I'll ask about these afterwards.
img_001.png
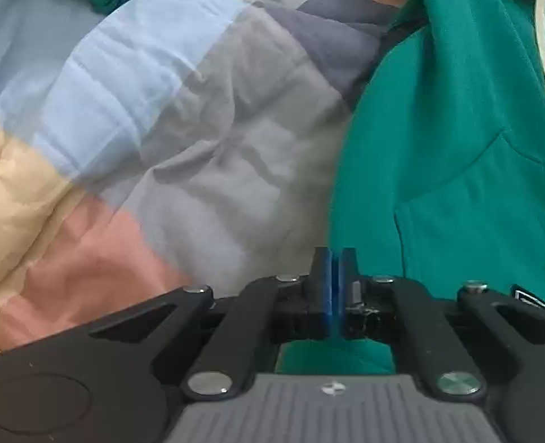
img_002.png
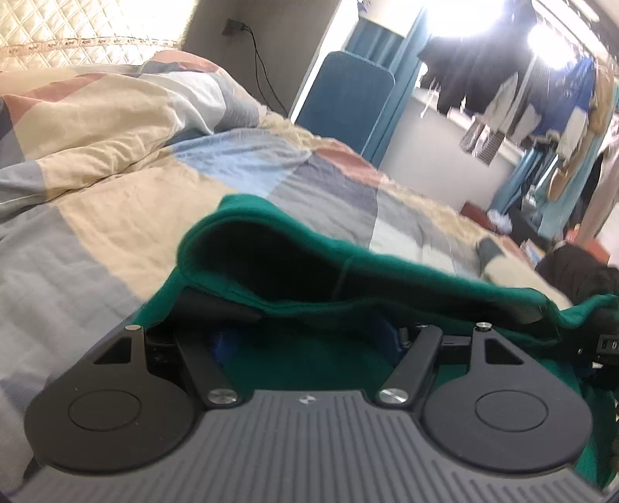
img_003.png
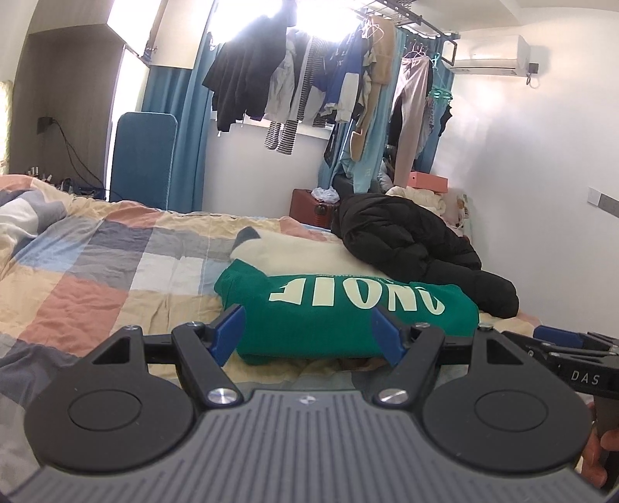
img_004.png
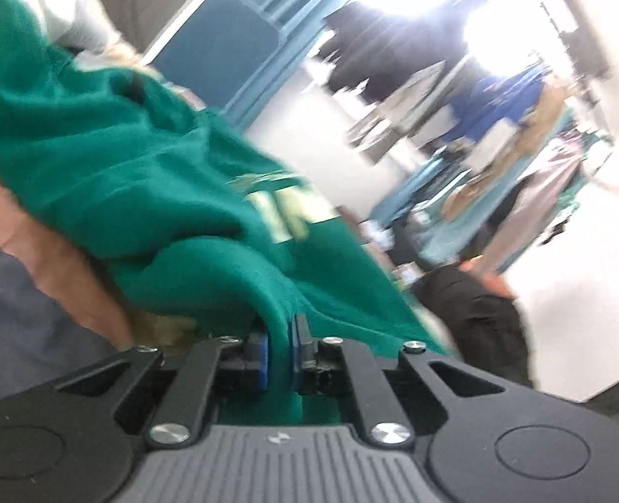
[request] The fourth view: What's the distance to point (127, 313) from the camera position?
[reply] 24.3cm.
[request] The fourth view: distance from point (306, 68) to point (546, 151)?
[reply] 154.5cm.
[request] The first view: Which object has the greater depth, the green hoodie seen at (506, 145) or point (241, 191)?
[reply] The green hoodie seen at (506, 145).
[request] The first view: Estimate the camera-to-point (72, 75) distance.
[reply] 20.8cm.
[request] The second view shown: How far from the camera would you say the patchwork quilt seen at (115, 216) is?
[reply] 26.5cm.
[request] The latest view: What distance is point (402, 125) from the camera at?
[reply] 181.8cm.
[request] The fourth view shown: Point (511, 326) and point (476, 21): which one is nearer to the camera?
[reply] Point (511, 326).
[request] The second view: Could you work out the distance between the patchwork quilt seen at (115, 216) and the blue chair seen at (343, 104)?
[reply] 125.2cm.
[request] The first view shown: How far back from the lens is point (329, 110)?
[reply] 27.7cm.
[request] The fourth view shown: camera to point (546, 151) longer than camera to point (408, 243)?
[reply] No.
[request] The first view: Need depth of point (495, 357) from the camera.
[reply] 7.1cm.
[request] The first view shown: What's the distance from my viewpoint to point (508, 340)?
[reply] 6.9cm.
